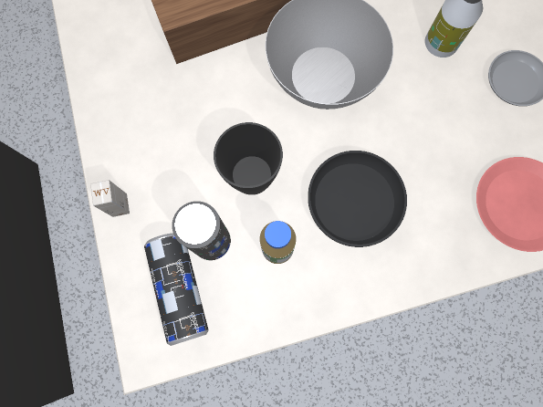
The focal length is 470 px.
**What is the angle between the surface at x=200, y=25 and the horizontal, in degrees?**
89

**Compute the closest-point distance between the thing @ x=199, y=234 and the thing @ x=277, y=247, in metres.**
0.043

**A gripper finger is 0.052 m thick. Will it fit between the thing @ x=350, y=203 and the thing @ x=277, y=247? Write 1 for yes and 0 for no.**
0

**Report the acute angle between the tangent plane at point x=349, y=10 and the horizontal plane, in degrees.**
71

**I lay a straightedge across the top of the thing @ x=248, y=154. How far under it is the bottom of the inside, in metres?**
0.087

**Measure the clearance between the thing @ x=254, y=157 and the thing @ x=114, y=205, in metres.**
0.136

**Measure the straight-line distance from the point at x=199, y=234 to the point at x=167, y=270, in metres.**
0.101

